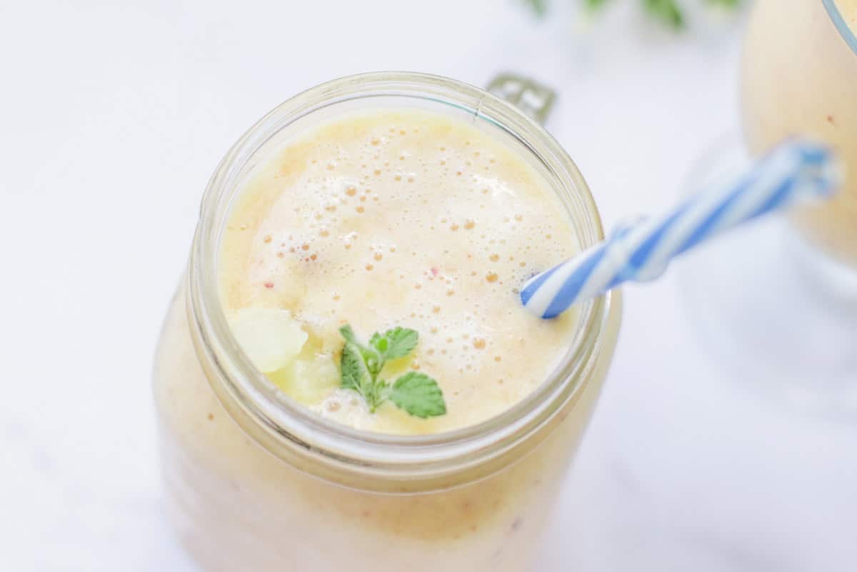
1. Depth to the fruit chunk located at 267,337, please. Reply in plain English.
It's 295 mm away.
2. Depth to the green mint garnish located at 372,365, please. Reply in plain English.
It's 293 mm away.
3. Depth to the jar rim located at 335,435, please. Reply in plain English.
It's 280 mm away.
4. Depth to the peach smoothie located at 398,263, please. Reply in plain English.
It's 312 mm away.
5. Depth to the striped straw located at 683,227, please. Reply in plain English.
It's 248 mm away.
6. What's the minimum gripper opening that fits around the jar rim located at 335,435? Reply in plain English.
Somewhere near 71 mm.
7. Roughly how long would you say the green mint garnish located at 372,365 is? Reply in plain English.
close to 23 mm
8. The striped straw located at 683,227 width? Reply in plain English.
My estimate is 6 mm.
